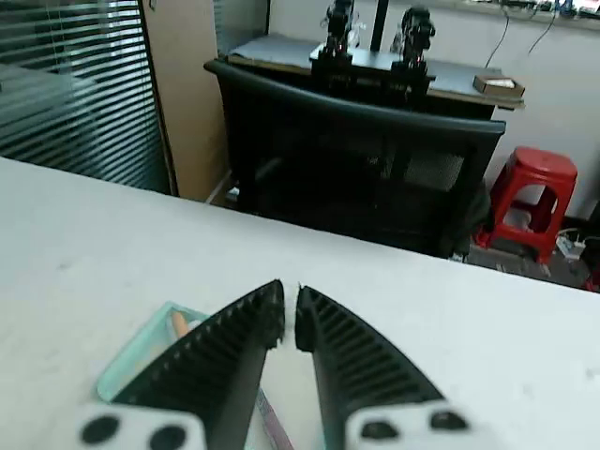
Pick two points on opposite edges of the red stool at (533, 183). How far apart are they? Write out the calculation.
Real size ≈ 42.7 cm
Endpoints: (515, 240), (544, 151)
Apparent size = √((544 - 515)² + (240 - 151)²) = 94 px
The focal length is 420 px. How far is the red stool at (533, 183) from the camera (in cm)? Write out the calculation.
Distance from the camera = focal length × real size / apparent size = 420 × 42.7 / 94 = 190.8 cm
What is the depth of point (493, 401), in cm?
42.5
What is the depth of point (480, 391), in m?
0.43
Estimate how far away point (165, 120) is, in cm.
116.3
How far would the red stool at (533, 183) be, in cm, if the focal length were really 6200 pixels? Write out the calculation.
Distance from the camera = focal length × real size / apparent size = 6200 × 42.7 / 94 = 2816.4 cm
